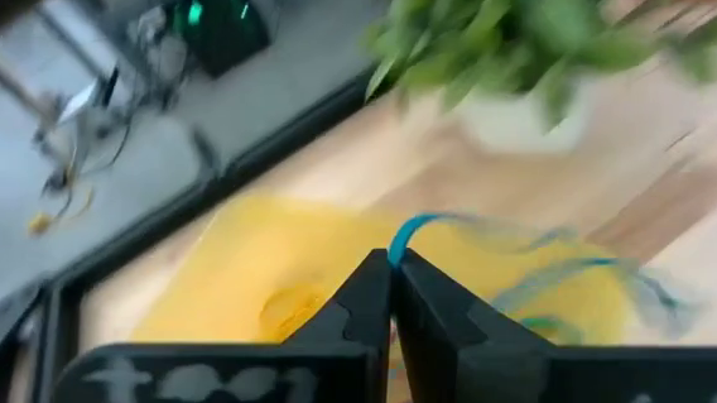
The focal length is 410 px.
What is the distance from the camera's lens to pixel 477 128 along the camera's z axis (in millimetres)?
244

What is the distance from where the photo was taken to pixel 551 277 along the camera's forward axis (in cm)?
20.3

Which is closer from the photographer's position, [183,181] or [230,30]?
[183,181]

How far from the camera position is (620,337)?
0.579ft

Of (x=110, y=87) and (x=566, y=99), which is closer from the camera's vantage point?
(x=566, y=99)

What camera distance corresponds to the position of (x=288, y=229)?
25.4 centimetres

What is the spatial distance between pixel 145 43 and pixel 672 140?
10.479 ft

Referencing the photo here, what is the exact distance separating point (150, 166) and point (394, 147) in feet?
7.459

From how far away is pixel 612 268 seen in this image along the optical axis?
0.196 m

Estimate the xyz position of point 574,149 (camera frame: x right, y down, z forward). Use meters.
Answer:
(0.131, -0.031, 0.246)

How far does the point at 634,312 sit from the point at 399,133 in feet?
0.620

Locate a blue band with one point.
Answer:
(409, 229)

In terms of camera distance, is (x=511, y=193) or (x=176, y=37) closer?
(x=511, y=193)

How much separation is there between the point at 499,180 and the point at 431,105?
0.095m

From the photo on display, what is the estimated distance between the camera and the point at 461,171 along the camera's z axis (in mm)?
267

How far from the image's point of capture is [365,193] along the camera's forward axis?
0.284 meters

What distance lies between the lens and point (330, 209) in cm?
28.7

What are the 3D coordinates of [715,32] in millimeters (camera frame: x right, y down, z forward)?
(133, -63, 150)
